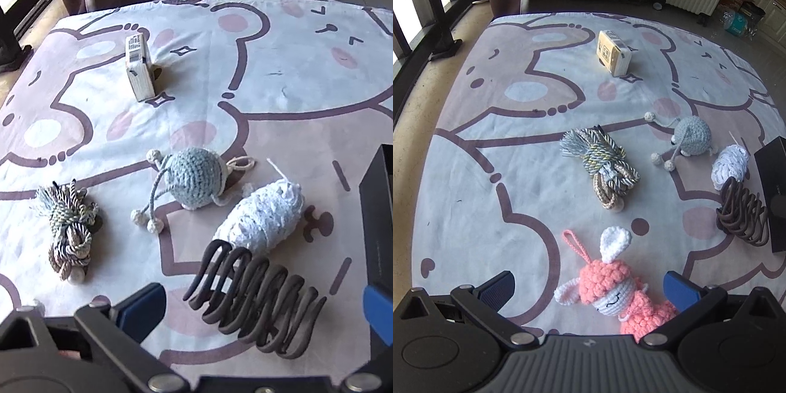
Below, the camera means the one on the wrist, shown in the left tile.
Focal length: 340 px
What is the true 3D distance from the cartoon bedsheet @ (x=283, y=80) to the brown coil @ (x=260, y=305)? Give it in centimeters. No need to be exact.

About 28cm

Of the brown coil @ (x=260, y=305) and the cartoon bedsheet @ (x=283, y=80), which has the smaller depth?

The brown coil

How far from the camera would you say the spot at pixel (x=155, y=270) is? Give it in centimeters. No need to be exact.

About 29cm

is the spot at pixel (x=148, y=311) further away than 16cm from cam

Nope

